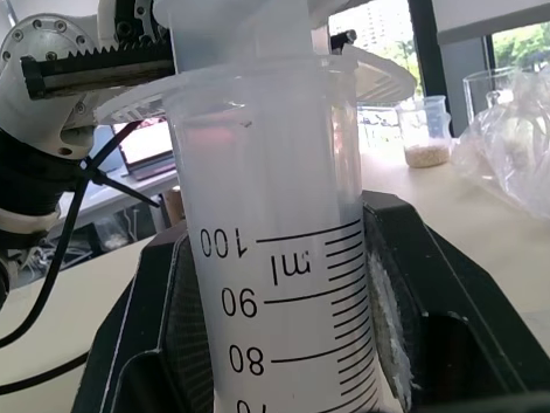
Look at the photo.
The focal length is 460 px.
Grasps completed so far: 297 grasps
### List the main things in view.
syringe, black gripper fingers, robot arm, laptop, plastic cup, clear plastic bag

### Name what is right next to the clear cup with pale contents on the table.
a clear plastic bag

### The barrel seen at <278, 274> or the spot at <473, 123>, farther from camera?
spot at <473, 123>

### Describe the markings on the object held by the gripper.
It has a black printed scale of lines and numbers in ml, which appears upside down.

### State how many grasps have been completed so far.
297 grasps have been completed so far.

